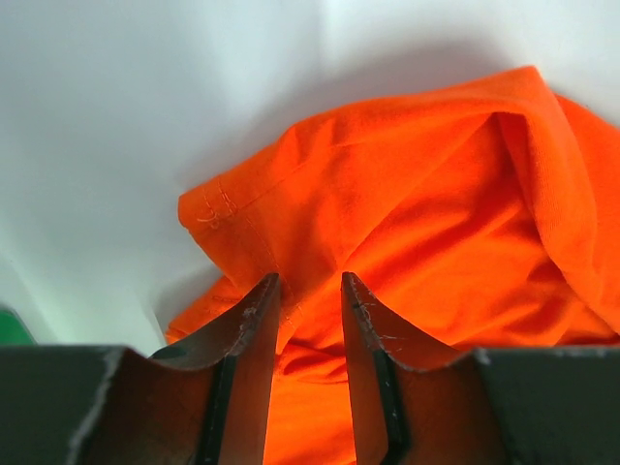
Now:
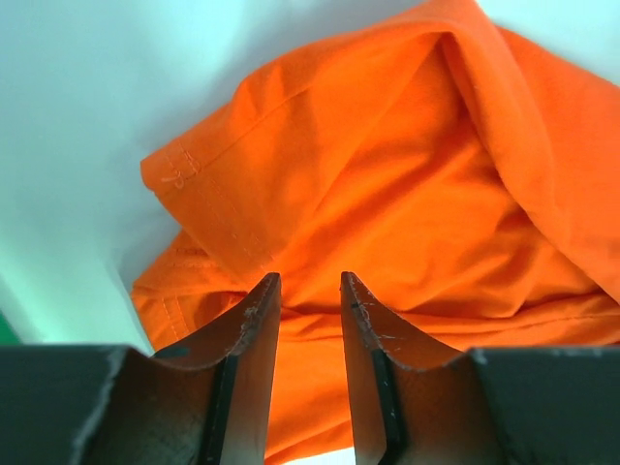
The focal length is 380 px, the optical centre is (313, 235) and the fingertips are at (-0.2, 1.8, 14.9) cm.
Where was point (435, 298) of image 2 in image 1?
[462, 342]
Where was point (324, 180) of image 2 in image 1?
[362, 228]
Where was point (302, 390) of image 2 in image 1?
[325, 426]
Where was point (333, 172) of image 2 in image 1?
[373, 222]
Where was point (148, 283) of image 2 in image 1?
[182, 327]
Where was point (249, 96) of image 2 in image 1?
[296, 141]
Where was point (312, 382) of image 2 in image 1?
[335, 418]
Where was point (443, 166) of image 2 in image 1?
[483, 224]
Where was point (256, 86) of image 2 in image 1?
[305, 133]
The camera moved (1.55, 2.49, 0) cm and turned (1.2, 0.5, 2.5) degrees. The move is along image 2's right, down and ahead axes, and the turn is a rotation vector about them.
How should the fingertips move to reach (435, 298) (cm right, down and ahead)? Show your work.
In image 1: (462, 342)
Lens distortion: small
With the camera's turn undone = (462, 342) rotated by (-1.2, -0.5, -2.5) degrees = (464, 344)
Disparity in y = 344 - 298 = 46 px
Pixels from centre = 344 - 235 = 109 px
Depth = (focal length × move down - pixels from centre × move ahead) / disparity = (380 × 2.49 - 109 × 0) / 46 = (946.2 - 0) / 46 = 946.2 / 46 = 20.6 cm
Right of the camera = (x - centre x) × depth / focal length = (435 - 313) × 20.6 / 380 = 6.6 cm
Down from the camera = (y - centre y) × depth / focal length = (298 - 235) × 20.6 / 380 = 3.4 cm
From the fingertips = (right, down, depth) - fingertips = (6.6, 3.4, 20.6) - (-0.2, 1.8, 14.9) = (6.8, 1.6, 5.7) cm
Would the fingertips close on that exact spot? no
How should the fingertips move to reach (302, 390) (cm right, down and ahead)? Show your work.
In image 1: (325, 426)
Lens distortion: small
With the camera's turn undone = (325, 426) rotated by (-1.2, -0.5, -2.5) degrees = (330, 435)
Disparity in y = 435 - 390 = 45 px
Pixels from centre = 435 - 235 = 200 px
Depth = (focal length × move down - pixels from centre × move ahead) / disparity = (380 × 2.49 - 200 × 0) / 45 = (946.2 - 0) / 45 = 946.2 / 45 = 21.0 cm
Right of the camera = (x - centre x) × depth / focal length = (302 - 313) × 21.0 / 380 = -0.6 cm
Down from the camera = (y - centre y) × depth / focal length = (390 - 235) × 21.0 / 380 = 8.6 cm
From the fingertips = (right, down, depth) - fingertips = (-0.6, 8.6, 21.0) - (-0.2, 1.8, 14.9) = (-0.4, 6.8, 6.1) cm
Would the fingertips close on that exact spot? no
